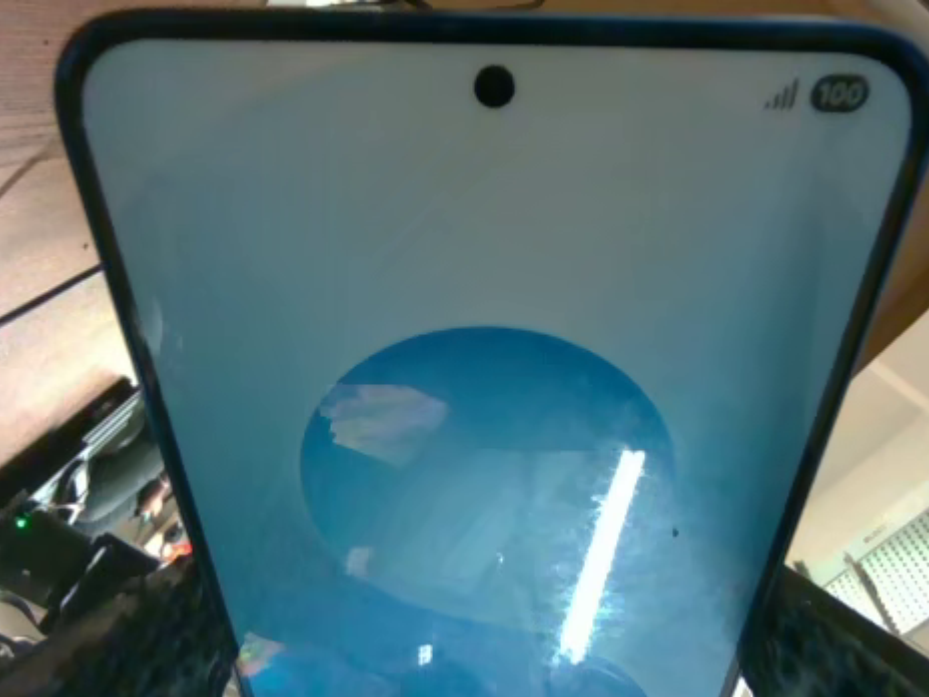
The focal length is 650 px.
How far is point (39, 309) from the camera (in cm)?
41.3
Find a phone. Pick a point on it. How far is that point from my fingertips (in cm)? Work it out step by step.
Where the fingertips would meet: pixel (491, 592), depth: about 9.5 cm
Phone: pixel (493, 241), depth: about 7.0 cm
Forward = object depth - fingertip depth = 7.0 - 9.5 = -2.5 cm
Right of the fingertips: about 0.1 cm
Down from the fingertips: about -4.7 cm
Distance = sqrt(forward^2 + right^2 + down^2) = sqrt((-2.5)^2 + 0.1^2 + (-4.7)^2) = 5.3 cm
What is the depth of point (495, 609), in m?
0.096
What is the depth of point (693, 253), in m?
0.070
